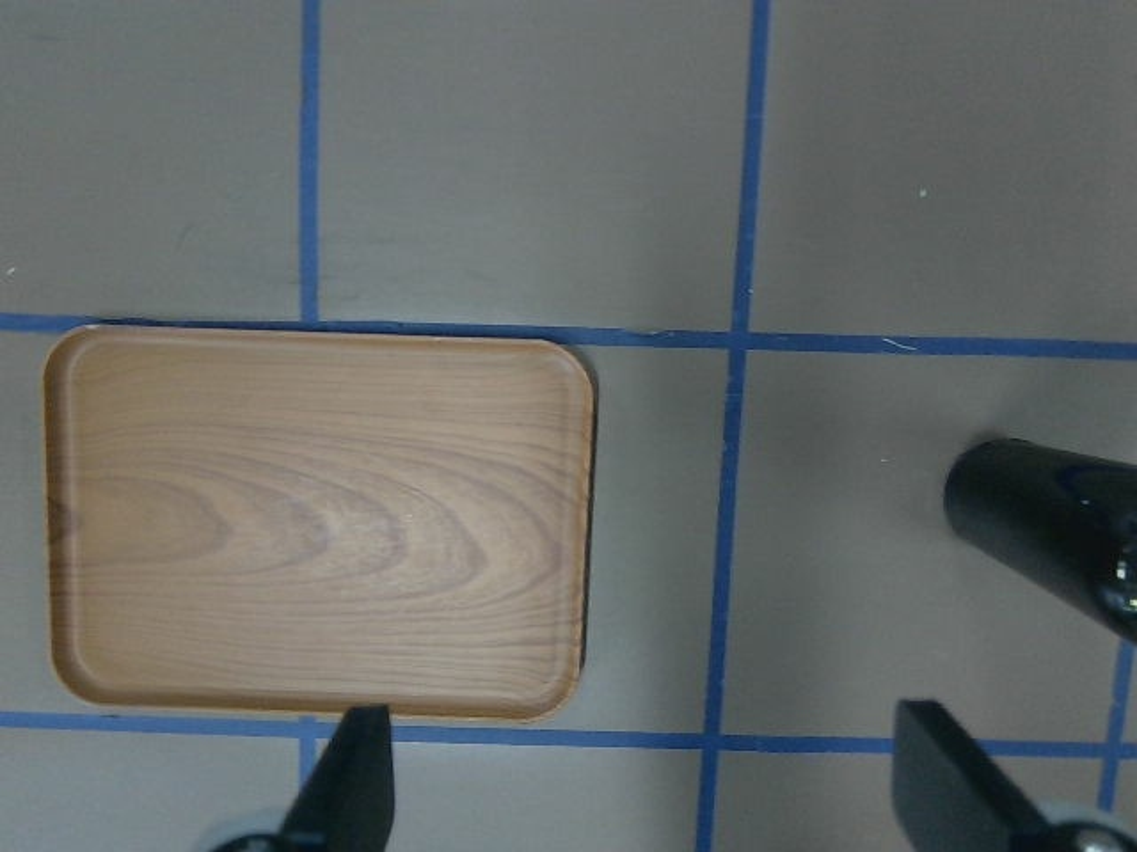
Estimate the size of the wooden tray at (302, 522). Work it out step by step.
Physical span ≈ 31.1 cm
Edge pixels: (50, 512), (585, 532)
Span in pixels = √((585 − 50)² + (532 − 512)²) = 535 px
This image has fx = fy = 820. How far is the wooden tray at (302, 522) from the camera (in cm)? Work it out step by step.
Depth = focal length × physical span / span in pixels = 820 × 31.1 / 535 = 47.7 cm
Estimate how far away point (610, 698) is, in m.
0.49
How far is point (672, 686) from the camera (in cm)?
49.4
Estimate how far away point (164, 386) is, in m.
0.47
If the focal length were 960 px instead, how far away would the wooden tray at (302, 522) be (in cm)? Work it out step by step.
Depth = focal length × physical span / span in pixels = 960 × 31.1 / 535 = 55.8 cm
